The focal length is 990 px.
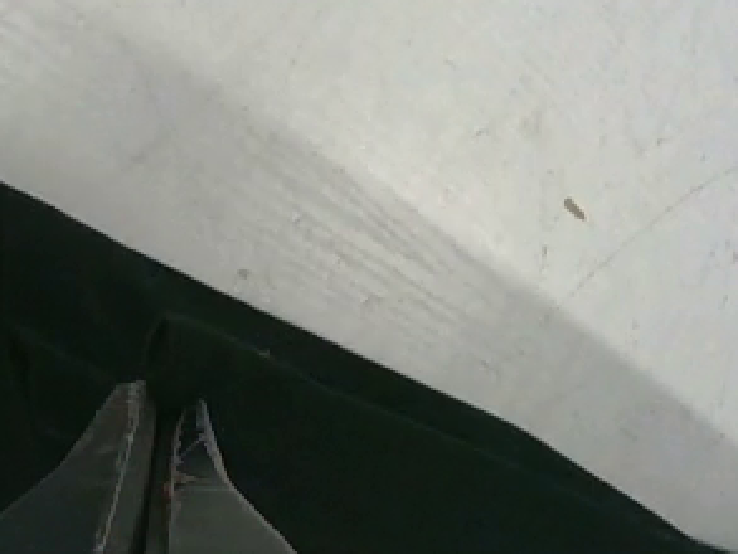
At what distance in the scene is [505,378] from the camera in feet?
1.158

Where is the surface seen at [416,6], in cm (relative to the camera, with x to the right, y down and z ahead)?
(1.2, -7.6, 28.7)

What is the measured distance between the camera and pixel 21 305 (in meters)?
0.241

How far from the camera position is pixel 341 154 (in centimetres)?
28.7

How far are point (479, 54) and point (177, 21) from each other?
0.098m

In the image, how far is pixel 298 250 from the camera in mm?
288

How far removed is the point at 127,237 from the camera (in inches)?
10.08

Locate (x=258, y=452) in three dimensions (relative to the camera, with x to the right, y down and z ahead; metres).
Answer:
(-0.034, 0.053, 0.300)

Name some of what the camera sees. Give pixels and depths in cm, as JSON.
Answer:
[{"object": "black cloth", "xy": [449, 492], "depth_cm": 34.9}]

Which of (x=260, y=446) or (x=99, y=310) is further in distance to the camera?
(x=260, y=446)

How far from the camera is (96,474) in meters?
0.101

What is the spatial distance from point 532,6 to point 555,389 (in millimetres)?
136

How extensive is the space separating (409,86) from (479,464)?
0.137 m

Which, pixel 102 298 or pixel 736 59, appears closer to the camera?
pixel 102 298

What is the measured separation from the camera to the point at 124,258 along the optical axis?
0.255m

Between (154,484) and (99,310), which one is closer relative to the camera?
(154,484)

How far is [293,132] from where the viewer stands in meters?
0.275

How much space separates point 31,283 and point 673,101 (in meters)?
0.227
